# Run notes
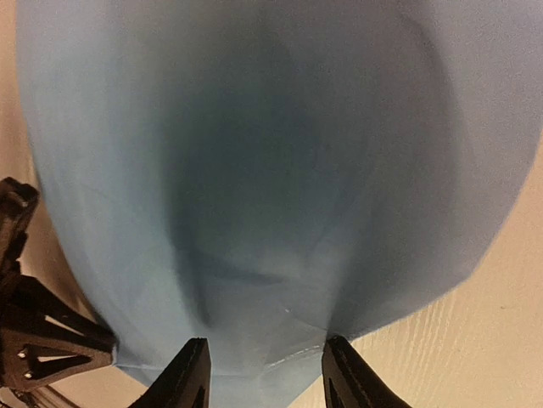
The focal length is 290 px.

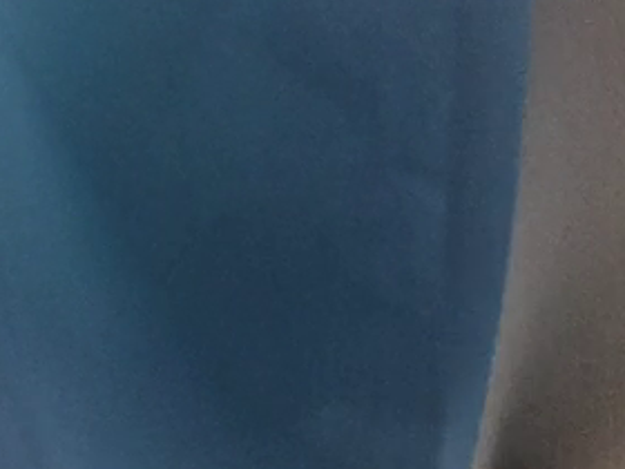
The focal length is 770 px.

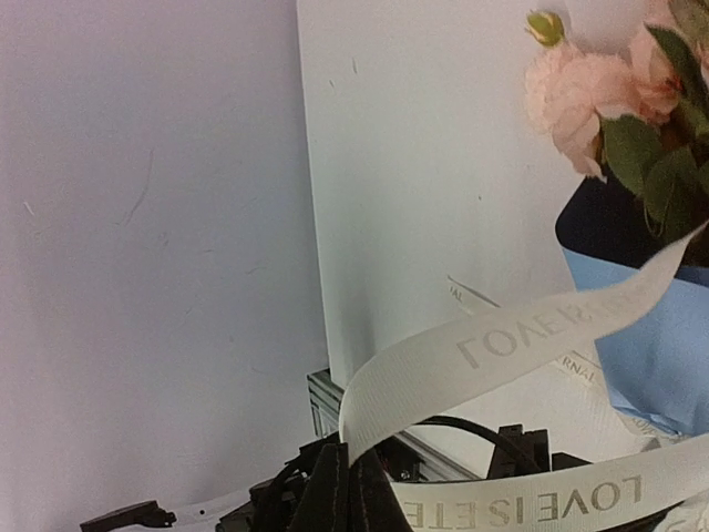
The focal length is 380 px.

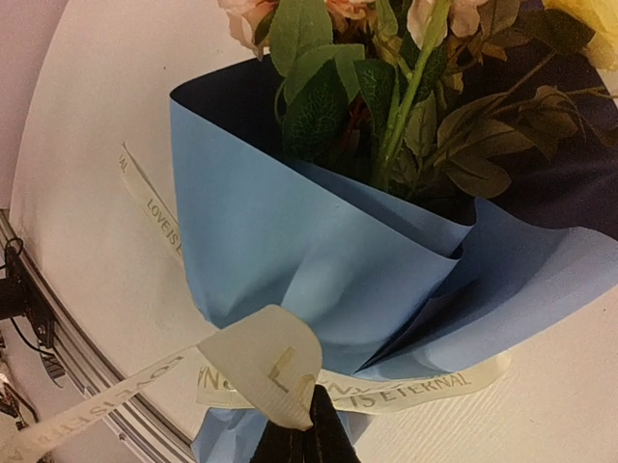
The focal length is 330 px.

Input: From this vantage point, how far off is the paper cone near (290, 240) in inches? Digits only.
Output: 4.8
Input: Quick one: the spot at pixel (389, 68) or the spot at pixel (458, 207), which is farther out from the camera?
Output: spot at pixel (458, 207)
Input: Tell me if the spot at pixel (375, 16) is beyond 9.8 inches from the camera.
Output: No.
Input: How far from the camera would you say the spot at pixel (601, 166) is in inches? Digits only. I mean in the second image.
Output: 3.3
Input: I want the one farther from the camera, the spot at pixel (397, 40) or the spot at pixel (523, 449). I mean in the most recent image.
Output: spot at pixel (523, 449)
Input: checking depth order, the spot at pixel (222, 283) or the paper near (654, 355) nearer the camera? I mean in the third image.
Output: paper near (654, 355)
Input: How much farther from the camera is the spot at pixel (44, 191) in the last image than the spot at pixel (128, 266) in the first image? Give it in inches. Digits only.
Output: 8.5
